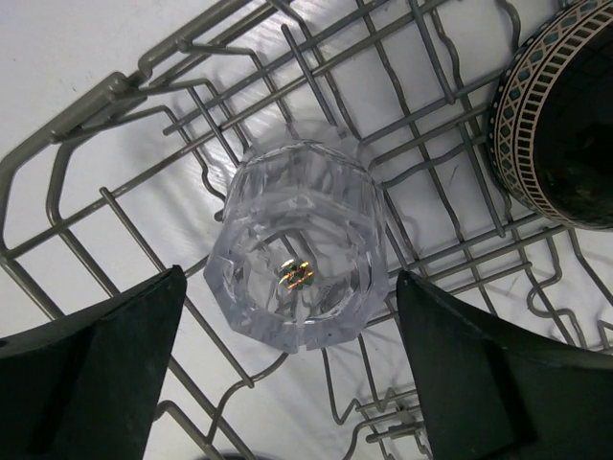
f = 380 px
I'm wondering how far the surface at (199,112) is from the surface at (326,287). Say it as you would aloud.
Answer: thirteen centimetres
How far from the surface at (485,266) is the surface at (399,152)? Say it as you would aloud.
Answer: nine centimetres
Which is farther from the spot the photo was taken from, the surface at (326,287) or the surface at (484,191)?
Answer: the surface at (484,191)
please estimate depth for the surface at (399,152)
Say it as you would aloud.
Answer: twenty-one centimetres
If I drew a straight line from the surface at (484,191) to the surface at (196,180), how long would it be? Say it as you would aloud.
Answer: seventeen centimetres
Determine whether the surface at (132,18) is located at a distance greater than 9 centimetres from the camera.
Answer: yes
